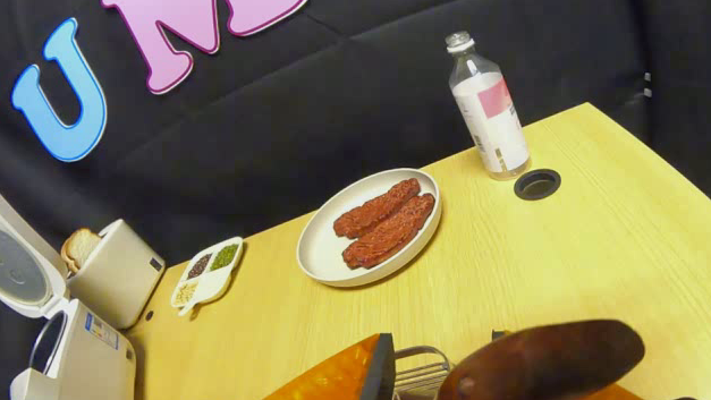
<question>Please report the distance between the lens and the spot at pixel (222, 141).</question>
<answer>65.0 centimetres</answer>
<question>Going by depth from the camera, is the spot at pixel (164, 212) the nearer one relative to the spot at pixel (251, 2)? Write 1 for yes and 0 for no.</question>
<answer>0</answer>
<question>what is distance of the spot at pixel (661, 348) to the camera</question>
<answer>15.9 centimetres</answer>
